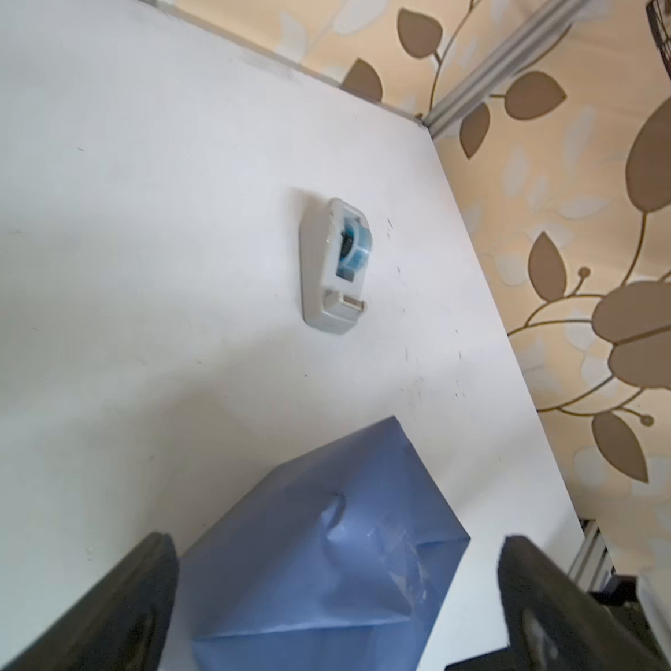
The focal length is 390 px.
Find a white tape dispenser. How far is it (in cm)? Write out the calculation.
Position in the image: (334, 236)
Opposite edges: (336, 199), (336, 333)
Size in pixels = 333 - 199 = 134 px
True size ~ 12.1 cm
Distance = focal length * true size / size in pixels = 390 * 12.1 / 134 = 35.2 cm
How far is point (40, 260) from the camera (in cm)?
24.0
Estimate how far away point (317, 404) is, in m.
0.342
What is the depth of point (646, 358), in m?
0.579
